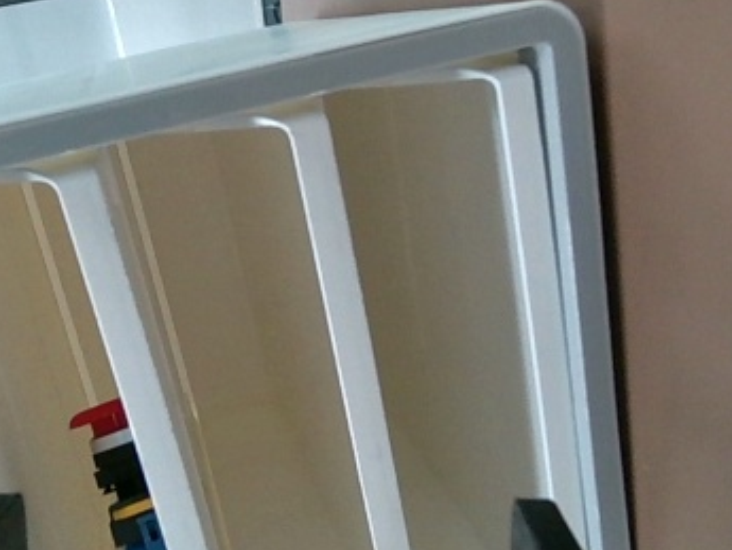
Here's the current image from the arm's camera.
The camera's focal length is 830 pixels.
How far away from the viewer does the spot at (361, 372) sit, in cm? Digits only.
26.0

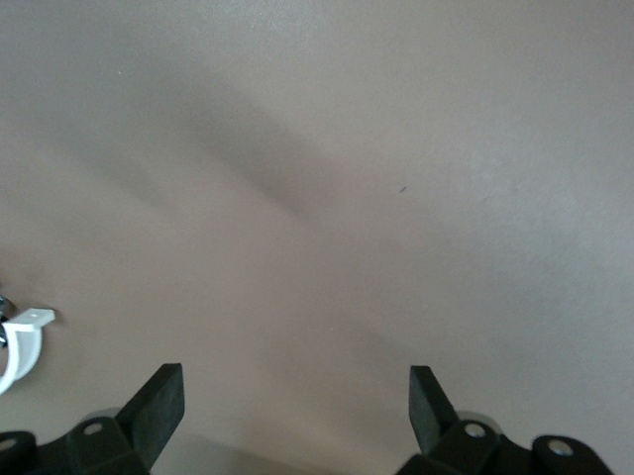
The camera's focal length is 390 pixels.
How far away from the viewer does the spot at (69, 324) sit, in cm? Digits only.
32.8

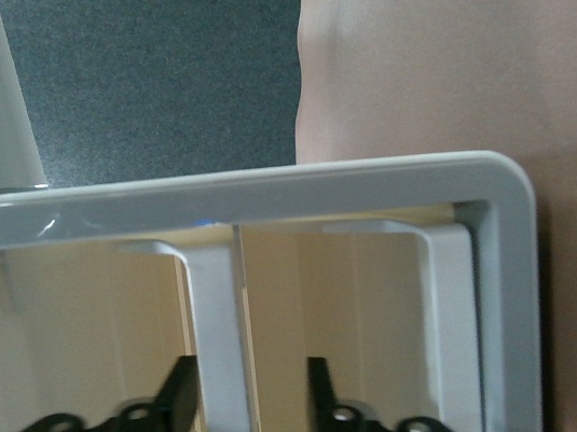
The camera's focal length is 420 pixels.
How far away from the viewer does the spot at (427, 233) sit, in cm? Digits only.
11.4

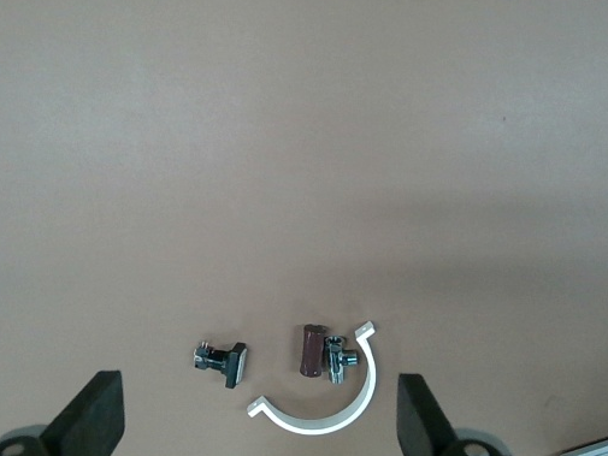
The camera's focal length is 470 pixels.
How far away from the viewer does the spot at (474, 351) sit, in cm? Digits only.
62.4

